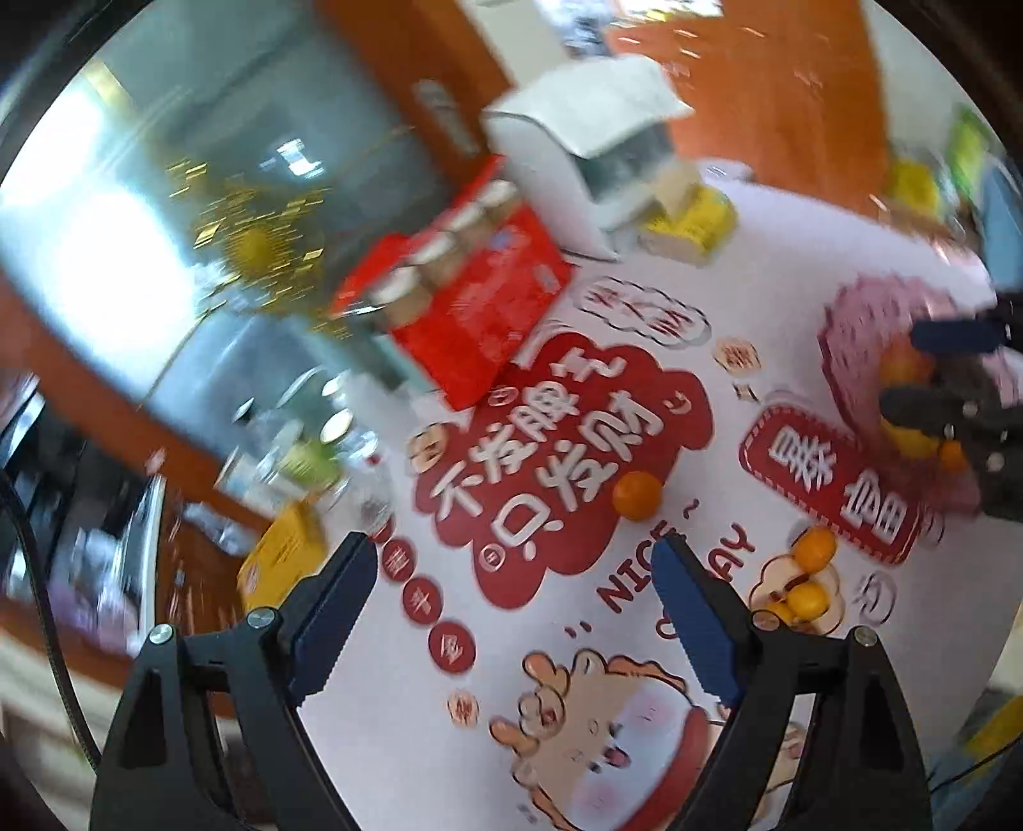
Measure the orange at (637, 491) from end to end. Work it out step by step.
True size ≈ 4.5 cm
Edge pixels: (637, 471), (637, 521)
Size in the image = 521 - 471 = 50 px
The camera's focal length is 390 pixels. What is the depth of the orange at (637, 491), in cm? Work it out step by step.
Distance from the camera = focal length · true size / size in the image = 390 · 4.5 / 50 = 35.1 cm
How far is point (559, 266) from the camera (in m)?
0.551
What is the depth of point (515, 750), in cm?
27.6
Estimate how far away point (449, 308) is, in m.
0.445
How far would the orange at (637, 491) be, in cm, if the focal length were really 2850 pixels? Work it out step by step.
Distance from the camera = focal length · true size / size in the image = 2850 · 4.5 / 50 = 256.5 cm
